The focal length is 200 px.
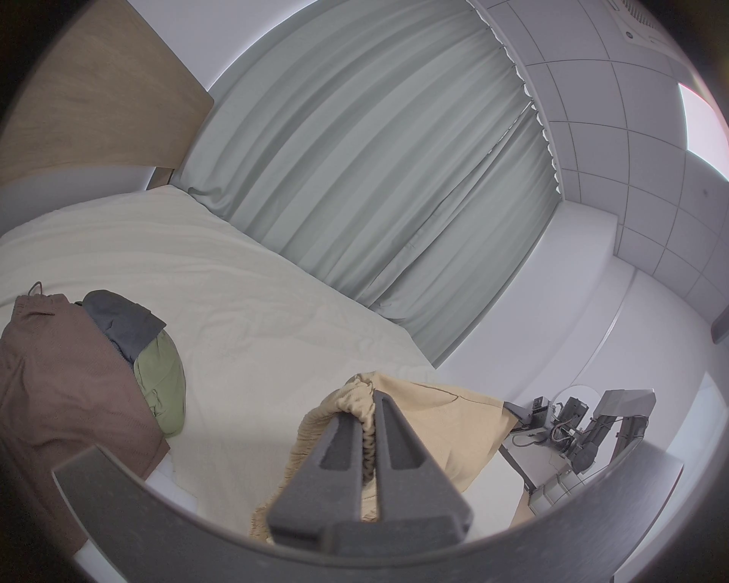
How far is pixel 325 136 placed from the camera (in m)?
0.866

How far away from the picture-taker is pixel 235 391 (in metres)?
0.294

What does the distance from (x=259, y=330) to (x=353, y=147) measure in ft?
3.369

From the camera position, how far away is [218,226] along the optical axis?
2.496 ft

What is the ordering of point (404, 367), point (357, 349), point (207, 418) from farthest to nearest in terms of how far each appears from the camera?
point (404, 367)
point (357, 349)
point (207, 418)

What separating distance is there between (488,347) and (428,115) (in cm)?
217.4

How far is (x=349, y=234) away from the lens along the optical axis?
3.905 feet

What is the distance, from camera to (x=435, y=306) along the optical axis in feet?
5.612

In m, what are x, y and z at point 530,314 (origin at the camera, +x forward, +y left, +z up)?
(1.712, -1.788, -0.231)

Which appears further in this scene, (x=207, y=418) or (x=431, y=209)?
(x=431, y=209)

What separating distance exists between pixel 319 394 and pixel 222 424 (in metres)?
0.241

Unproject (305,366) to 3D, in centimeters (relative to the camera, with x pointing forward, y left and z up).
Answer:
(49.0, 15.5, -19.5)

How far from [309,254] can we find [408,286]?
30.80 inches

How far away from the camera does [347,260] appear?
1279mm

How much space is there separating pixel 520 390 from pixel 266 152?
2920 mm

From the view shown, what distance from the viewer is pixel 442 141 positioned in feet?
3.415

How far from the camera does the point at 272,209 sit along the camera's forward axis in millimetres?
970

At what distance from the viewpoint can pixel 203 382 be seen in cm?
26.0

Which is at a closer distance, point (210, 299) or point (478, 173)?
point (210, 299)

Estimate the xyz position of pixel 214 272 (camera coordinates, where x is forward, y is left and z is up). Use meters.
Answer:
(0.509, 0.454, 0.061)

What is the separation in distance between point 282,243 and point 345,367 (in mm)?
823

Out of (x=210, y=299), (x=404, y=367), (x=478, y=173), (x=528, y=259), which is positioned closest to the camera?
(x=210, y=299)
